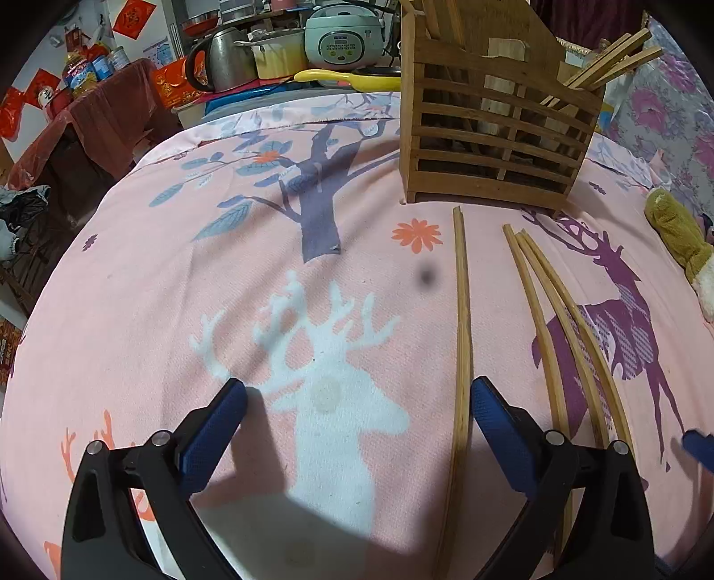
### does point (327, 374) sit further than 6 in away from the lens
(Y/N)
N.

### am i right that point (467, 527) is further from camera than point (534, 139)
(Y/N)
N.

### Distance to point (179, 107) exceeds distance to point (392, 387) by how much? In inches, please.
38.9 in.

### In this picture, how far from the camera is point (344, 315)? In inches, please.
5.1 in.

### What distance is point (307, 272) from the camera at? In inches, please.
5.7 in.

